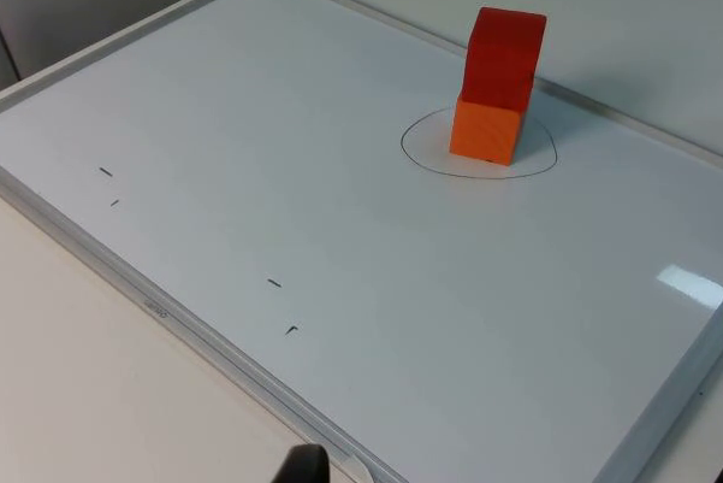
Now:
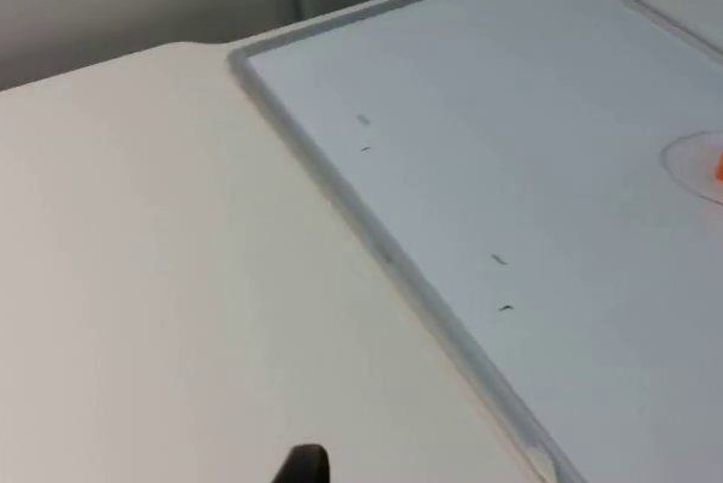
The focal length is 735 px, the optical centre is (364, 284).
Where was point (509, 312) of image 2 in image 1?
[295, 333]
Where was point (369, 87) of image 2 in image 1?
[101, 137]
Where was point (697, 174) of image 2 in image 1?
[434, 153]
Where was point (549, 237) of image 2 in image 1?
[316, 248]
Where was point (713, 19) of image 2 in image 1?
[418, 3]
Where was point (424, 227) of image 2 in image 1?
[192, 269]
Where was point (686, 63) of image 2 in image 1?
[402, 50]
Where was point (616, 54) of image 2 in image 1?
[338, 54]
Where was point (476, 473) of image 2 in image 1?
out of view
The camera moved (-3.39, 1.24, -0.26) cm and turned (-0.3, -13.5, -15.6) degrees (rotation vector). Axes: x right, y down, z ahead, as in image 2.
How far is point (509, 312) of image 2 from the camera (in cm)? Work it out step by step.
Same point in image 1: (295, 333)
Lens distortion: small
Corrected for the turn = (295, 333) rotated by (0.3, 13.5, 15.6) degrees = (457, 333)
Parallax in x = 457 - 509 = -52 px
Pixels from centre = 457 - 364 = 93 px
Depth = (focal length * move right - pixels from centre * move ahead) / parallax = (735 * (-3.39) - 93 * (-0.26)) / (-52) = (-2491.65 - (-24.18)) / (-52) = -2467.47 / (-52) = 47.5 cm
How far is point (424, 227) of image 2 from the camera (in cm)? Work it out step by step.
Same point in image 1: (192, 269)
Lens distortion: small
Corrected for the turn = (192, 269) rotated by (0.3, 13.5, 15.6) degrees = (377, 244)
Parallax in x = 377 - 424 = -47 px
Pixels from centre = 377 - 364 = 13 px
Depth = (focal length * move right - pixels from centre * move ahead) / parallax = (735 * (-3.39) - 13 * (-0.26)) / (-47) = (-2491.65 - (-3.38)) / (-47) = -2488.27 / (-47) = 52.9 cm
